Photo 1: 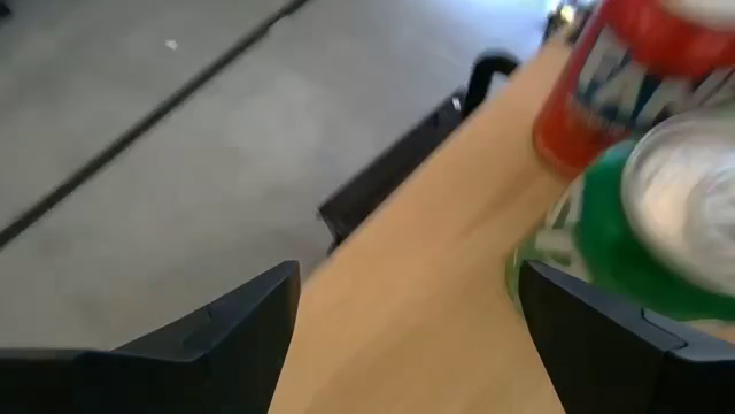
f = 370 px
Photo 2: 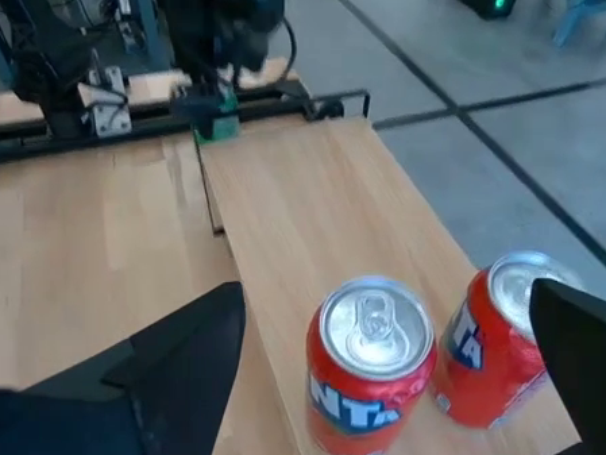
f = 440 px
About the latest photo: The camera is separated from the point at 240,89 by 0.8 meters.
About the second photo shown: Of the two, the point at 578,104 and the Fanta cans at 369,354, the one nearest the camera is the Fanta cans at 369,354.
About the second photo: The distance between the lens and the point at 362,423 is 0.2 meters.
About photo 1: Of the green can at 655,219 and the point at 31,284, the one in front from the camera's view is the green can at 655,219.
